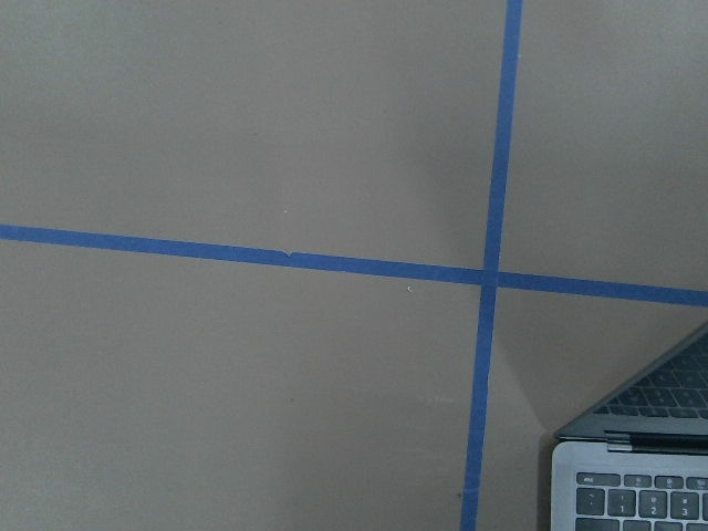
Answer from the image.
The distance from the camera to point (40, 514) is 34.7cm.
The z-distance from the camera to point (118, 84) is 35.6cm.
Measured in 3D, the distance from point (636, 281) to point (249, 342) is 25.6cm.
The distance between the lens and point (233, 503) is 34.0cm.
The depth at point (500, 29) is 34.2cm.
